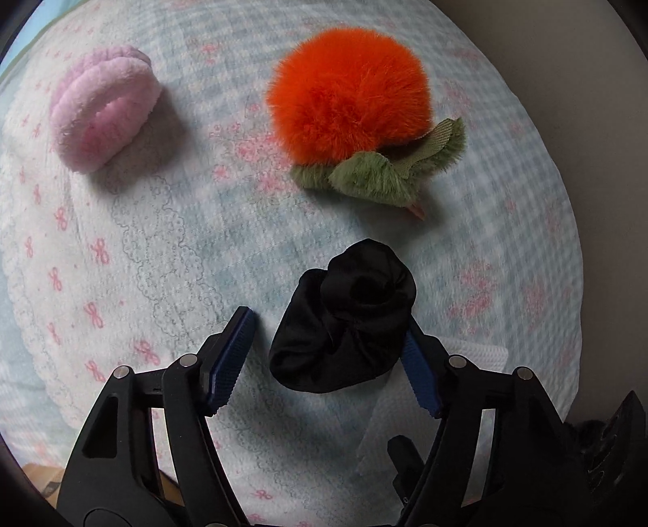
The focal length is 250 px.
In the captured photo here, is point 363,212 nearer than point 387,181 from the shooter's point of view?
No

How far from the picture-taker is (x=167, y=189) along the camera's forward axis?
4.27 inches

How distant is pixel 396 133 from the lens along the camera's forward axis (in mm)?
84

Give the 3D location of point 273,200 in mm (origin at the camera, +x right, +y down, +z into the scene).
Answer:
(-25, -24, 123)

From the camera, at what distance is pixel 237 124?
0.395ft

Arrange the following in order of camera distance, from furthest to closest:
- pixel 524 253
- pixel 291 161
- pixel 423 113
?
pixel 524 253, pixel 291 161, pixel 423 113

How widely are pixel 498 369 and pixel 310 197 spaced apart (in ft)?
0.660

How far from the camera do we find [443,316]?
0.464ft

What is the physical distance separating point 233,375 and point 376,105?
113 millimetres

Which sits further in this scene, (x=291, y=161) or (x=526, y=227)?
(x=526, y=227)

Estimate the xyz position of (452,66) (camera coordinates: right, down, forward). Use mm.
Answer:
(127, -179, 173)

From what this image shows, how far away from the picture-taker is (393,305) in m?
0.094

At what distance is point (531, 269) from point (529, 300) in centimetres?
2.9

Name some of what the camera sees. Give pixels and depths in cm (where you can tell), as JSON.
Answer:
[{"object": "pink plush scrunchie", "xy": [103, 109]}, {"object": "white cloth", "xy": [478, 357], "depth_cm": 14.7}, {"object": "black fabric scrunchie", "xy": [344, 324], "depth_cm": 9.3}]

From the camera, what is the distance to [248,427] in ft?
0.354

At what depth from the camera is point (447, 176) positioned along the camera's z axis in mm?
152

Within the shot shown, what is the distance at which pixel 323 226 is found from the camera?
12.8cm

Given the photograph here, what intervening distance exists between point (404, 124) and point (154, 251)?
0.127 m
